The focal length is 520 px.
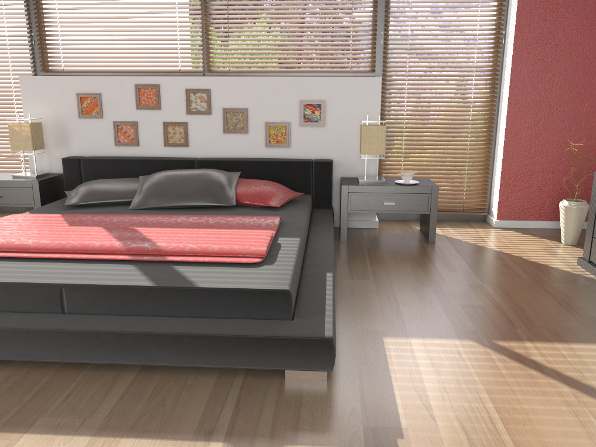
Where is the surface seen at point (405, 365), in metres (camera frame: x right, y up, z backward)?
(0.43, -0.57, -2.07)

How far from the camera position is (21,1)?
438cm

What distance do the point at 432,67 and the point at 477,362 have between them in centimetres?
283

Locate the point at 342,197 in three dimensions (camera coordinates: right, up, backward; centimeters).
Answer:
(33, 19, -380)

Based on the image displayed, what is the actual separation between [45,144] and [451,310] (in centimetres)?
350

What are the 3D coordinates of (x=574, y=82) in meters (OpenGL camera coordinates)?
(2.14, 1.09, -4.02)

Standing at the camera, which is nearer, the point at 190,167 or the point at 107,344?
the point at 107,344

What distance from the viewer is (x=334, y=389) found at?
6.24 ft

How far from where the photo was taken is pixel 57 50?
445cm

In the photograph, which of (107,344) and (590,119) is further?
(590,119)

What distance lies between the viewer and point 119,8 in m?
4.28

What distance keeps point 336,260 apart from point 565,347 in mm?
1511

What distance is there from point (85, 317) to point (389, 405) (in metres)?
1.22

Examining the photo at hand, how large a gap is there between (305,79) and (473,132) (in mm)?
1479

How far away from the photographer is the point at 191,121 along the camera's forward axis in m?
4.18

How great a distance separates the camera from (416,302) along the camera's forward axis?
8.94 ft

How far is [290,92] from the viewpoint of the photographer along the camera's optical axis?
408 cm

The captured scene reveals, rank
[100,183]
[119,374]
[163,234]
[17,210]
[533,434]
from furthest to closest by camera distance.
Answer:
1. [17,210]
2. [100,183]
3. [163,234]
4. [119,374]
5. [533,434]

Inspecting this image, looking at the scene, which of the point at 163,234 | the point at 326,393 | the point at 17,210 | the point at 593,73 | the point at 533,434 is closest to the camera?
the point at 533,434

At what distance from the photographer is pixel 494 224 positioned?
4.30 m

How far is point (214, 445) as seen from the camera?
159 centimetres

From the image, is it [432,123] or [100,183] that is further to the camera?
[432,123]

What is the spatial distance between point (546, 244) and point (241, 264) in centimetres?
255
